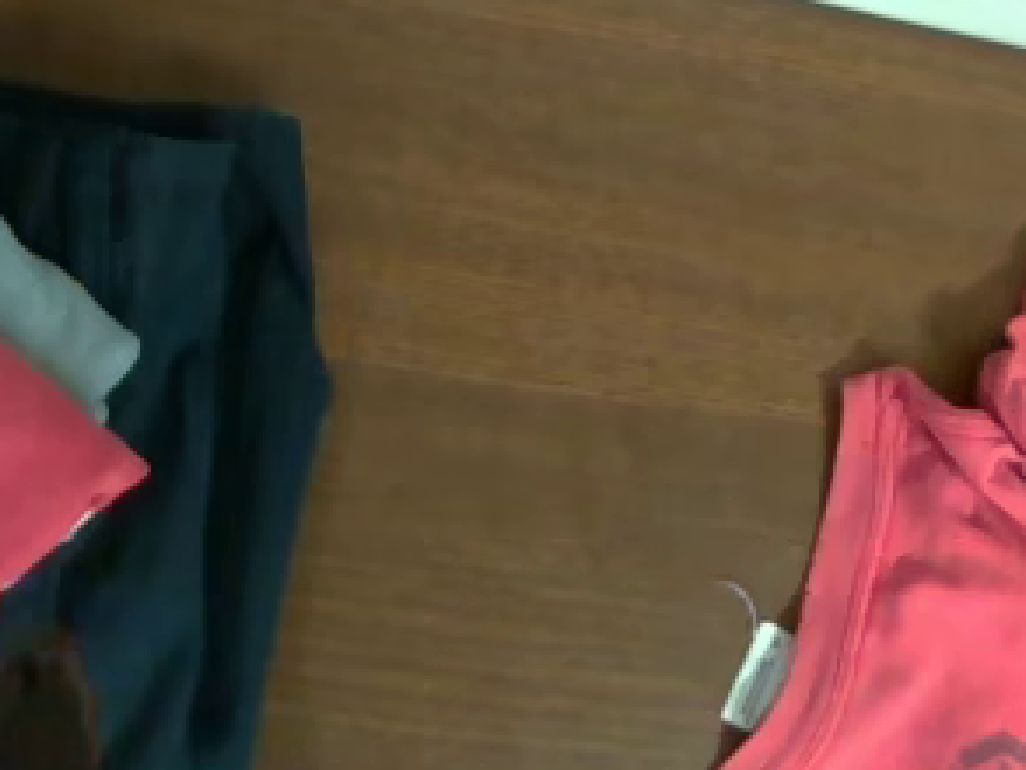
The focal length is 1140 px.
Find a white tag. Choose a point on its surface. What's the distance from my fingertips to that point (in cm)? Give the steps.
Where the fingertips would meet: at (643, 678), depth: about 9.5 cm
White tag: at (761, 677), depth: about 35.0 cm
Forward = object depth - fingertip depth = 35.0 - 9.5 = 25.5 cm
Right of the fingertips: about 3.4 cm
Down from the fingertips: about 9.0 cm
Total distance = sqrt(forward^2 + right^2 + down^2) = sqrt(25.5^2 + 3.4^2 + 9.0^2) = 27.3 cm
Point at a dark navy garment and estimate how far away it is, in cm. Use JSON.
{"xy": [145, 197], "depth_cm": 28.6}
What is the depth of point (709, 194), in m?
0.374
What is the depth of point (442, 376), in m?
0.343
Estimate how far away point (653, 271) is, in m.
0.365
